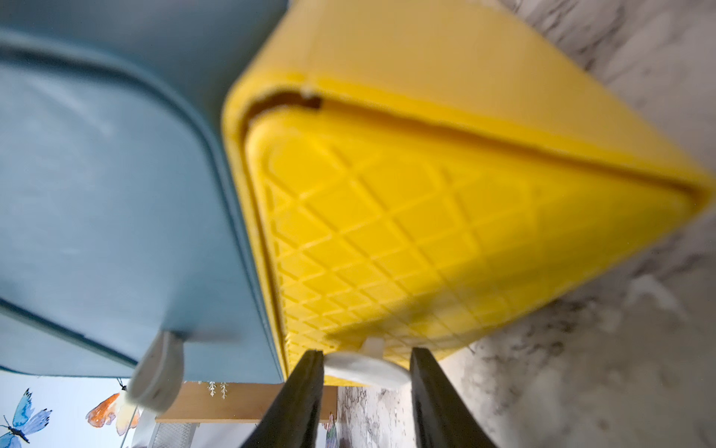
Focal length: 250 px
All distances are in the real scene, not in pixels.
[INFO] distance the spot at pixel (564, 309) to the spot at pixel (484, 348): 0.04 m
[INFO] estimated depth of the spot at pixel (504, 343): 0.08 m
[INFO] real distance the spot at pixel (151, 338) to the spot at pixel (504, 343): 0.12 m
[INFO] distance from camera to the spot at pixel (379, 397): 0.21 m
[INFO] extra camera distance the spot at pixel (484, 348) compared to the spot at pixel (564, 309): 0.03 m
